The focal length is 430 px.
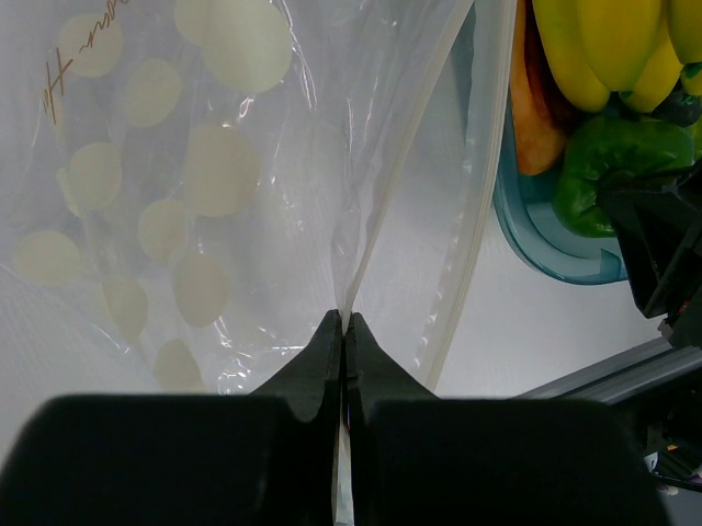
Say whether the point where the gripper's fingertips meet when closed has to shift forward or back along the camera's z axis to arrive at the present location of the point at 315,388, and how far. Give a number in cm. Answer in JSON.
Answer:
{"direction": "back", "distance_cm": 6.8}

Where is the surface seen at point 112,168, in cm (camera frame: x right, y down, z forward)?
(-14.2, -5.9, 25.1)

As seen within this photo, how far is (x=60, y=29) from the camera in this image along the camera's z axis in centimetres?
22.6

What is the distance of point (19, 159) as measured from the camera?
236 millimetres

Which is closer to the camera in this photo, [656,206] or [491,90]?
[656,206]

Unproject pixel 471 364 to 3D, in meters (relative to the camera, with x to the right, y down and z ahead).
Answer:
(0.098, 0.080, 0.352)

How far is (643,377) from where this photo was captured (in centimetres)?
40.6

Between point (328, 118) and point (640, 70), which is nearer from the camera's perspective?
point (640, 70)

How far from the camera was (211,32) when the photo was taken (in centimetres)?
24.7

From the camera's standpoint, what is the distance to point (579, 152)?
0.260 m

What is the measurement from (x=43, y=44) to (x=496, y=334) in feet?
1.166

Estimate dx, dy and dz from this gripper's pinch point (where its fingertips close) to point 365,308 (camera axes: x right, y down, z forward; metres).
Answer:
(0.011, 0.011, 0.165)

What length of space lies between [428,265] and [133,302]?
0.203 m

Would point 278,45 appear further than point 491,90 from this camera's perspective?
No

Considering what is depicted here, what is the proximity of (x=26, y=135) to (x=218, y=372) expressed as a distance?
0.600 ft

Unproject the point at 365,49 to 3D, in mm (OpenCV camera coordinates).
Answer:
(8, -138, 270)

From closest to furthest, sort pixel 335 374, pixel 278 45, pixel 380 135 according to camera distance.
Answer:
1. pixel 335 374
2. pixel 278 45
3. pixel 380 135

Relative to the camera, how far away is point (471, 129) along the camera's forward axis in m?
0.296

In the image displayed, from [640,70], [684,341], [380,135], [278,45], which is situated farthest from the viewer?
[380,135]

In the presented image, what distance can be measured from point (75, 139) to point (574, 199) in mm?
298

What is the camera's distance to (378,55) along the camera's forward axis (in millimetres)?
272

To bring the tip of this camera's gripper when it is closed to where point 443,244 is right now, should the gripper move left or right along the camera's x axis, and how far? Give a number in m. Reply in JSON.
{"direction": "right", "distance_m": 0.069}

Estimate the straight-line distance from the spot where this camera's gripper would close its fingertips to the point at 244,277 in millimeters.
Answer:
158

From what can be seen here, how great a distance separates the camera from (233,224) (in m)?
0.278

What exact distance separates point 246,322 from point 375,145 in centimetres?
15.1

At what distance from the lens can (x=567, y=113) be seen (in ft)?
0.922
